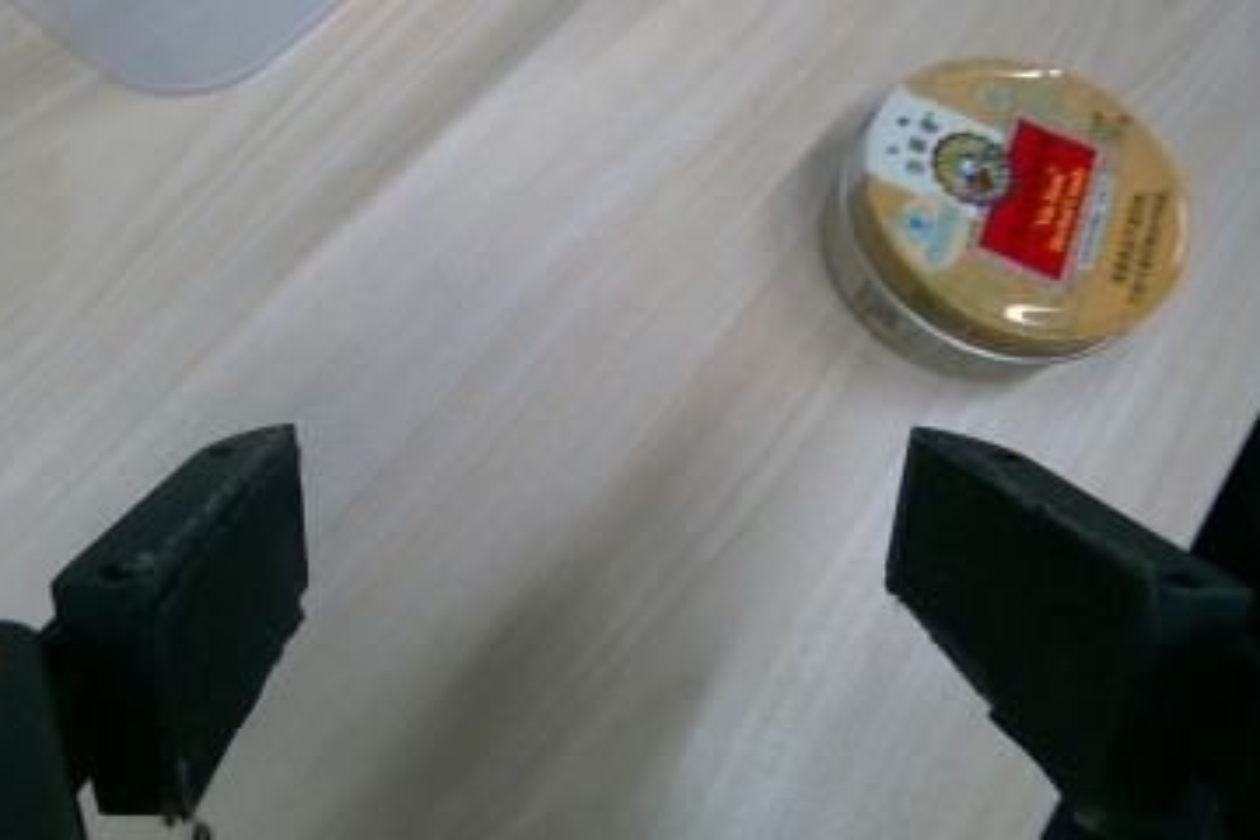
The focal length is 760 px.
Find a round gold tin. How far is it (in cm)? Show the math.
Location: (1009, 218)
Edge pixels: (882, 104), (1117, 339)
Size in the image = sqrt((1117 - 882)^2 + (339 - 104)^2) = 332 px
Real size ≈ 6.7 cm
Depth = focal length * real size / size in the image = 760 * 6.7 / 332 = 15.3 cm
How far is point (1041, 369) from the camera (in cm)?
16.0
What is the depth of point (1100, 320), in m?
0.150
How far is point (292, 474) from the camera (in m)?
0.089
